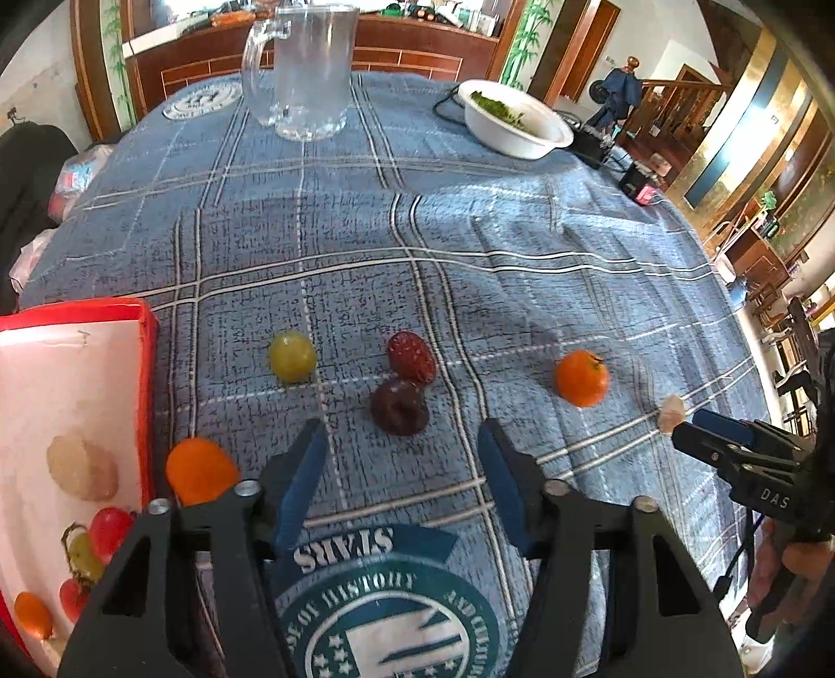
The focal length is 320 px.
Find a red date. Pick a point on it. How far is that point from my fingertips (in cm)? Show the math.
Where the fingertips would meet: pixel (401, 426), depth ≈ 13.1 cm
Red date: pixel (411, 358), depth ≈ 16.4 cm
Ahead = object depth - fingertip depth = 16.4 - 13.1 = 3.3 cm
Right of the fingertips ≈ 0.5 cm
Down from the fingertips ≈ -2.7 cm
Total distance = √(ahead² + right² + down²) = √(3.3² + 0.5² + (-2.7)²) = 4.3 cm
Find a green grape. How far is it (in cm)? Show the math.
Position in the image: (293, 355)
Edges: (288, 330), (296, 385)
Apparent size = √((296 - 288)² + (385 - 330)²) = 56 px
Real size ≈ 2.8 cm
Distance from the camera = focal length · real size / apparent size = 320 · 2.8 / 56 = 16.0 cm
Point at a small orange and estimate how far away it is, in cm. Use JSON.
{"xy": [581, 377], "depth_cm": 16.8}
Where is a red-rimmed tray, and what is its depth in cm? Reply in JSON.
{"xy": [149, 365], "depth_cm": 12.6}
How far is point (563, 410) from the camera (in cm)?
18.2
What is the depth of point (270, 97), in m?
0.225
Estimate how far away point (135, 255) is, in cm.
15.7
